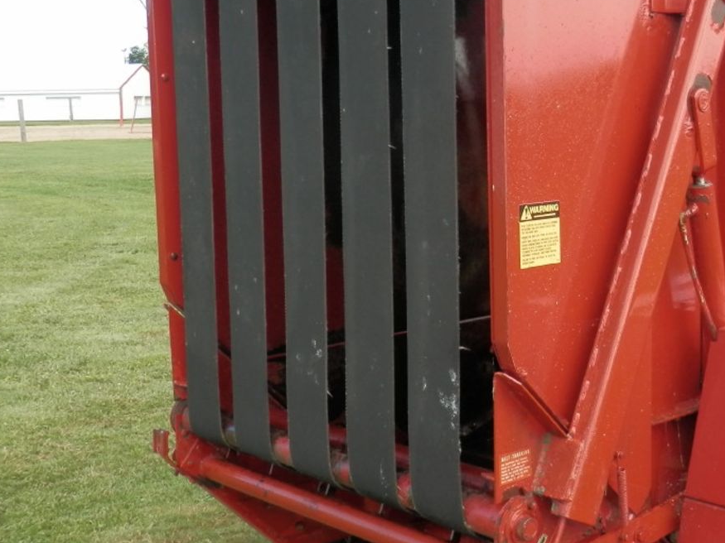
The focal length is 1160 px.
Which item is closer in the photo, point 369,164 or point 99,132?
point 369,164

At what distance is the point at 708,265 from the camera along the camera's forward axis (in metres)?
2.91

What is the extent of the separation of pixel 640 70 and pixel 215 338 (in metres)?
1.46

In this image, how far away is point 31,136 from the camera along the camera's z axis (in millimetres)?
49101

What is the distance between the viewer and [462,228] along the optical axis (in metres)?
3.36

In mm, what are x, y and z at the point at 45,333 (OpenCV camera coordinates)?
(-2550, 506, 9932)

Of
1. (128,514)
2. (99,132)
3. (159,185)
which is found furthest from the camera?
(99,132)

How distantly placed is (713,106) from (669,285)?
474mm

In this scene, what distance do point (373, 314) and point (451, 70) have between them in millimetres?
648

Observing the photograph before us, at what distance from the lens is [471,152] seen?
3241mm

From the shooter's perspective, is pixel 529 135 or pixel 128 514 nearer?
pixel 529 135

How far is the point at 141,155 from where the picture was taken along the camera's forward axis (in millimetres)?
32539

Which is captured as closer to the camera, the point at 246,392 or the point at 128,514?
the point at 246,392

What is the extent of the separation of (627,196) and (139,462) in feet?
14.4

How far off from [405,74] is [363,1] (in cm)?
24

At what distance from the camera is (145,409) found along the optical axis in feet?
24.7

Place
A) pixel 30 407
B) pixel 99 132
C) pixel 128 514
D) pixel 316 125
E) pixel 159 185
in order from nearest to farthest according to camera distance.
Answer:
1. pixel 316 125
2. pixel 159 185
3. pixel 128 514
4. pixel 30 407
5. pixel 99 132

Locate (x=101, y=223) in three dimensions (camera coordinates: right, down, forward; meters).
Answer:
(-3.65, -0.68, 17.10)

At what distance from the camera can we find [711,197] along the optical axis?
2848 millimetres

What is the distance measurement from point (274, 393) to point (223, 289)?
35 centimetres

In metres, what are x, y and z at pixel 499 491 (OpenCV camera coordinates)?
(0.30, 0.49, 2.56)

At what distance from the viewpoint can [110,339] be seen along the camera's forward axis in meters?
9.60

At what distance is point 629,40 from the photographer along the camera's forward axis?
2.67m
